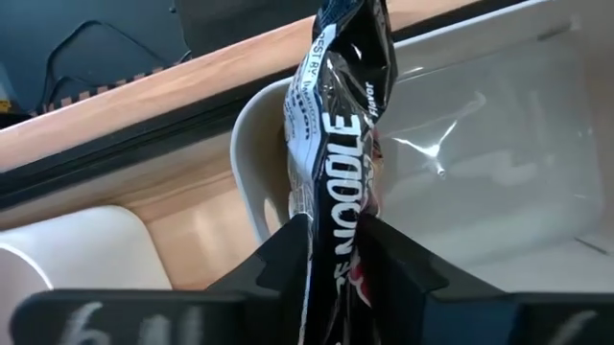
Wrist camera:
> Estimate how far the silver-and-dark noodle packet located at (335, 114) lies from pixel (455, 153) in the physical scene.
12.0 cm
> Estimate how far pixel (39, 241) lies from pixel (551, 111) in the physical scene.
25.4 cm
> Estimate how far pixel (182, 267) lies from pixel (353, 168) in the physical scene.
15.6 cm
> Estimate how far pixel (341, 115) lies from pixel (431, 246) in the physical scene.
13.5 cm
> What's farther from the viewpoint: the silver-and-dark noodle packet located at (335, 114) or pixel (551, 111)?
Pixel (551, 111)
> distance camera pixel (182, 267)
19.6 cm
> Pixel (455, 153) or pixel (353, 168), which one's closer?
Pixel (353, 168)
